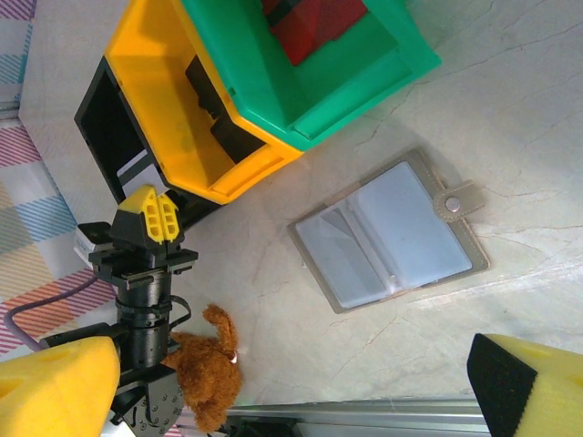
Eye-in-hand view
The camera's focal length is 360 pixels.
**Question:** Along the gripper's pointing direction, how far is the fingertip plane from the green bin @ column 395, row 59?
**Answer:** 6.8 in

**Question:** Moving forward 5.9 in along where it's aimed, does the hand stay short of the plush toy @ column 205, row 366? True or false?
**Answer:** True

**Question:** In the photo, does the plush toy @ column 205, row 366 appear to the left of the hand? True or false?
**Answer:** True

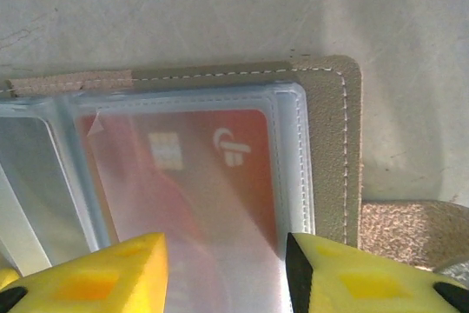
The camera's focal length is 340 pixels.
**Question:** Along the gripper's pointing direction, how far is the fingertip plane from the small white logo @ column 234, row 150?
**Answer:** 0.4 in

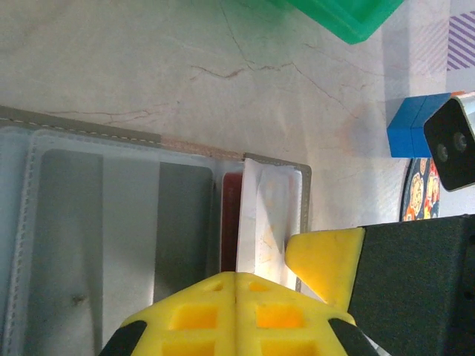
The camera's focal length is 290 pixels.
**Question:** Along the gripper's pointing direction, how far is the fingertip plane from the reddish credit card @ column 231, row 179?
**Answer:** 1.6 in

